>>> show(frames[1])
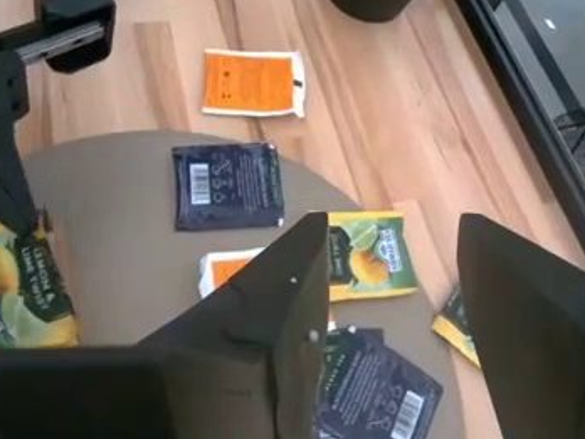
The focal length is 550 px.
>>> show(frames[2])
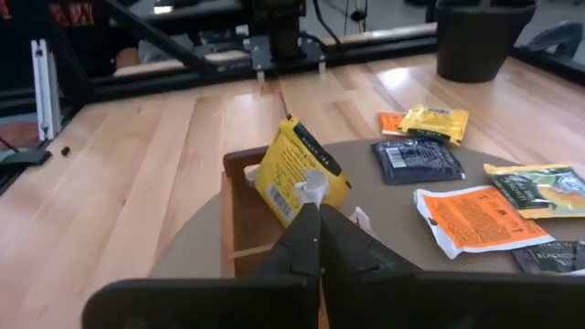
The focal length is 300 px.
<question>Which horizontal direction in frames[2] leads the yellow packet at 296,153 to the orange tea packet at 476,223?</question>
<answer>right</answer>
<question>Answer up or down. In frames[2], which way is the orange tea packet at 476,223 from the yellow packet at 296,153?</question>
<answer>down</answer>
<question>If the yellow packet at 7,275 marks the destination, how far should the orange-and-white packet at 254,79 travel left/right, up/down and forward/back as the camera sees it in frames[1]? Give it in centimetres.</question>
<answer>left 9.0, down 11.6, back 18.0</answer>
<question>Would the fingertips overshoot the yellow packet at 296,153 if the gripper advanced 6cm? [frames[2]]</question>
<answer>no</answer>
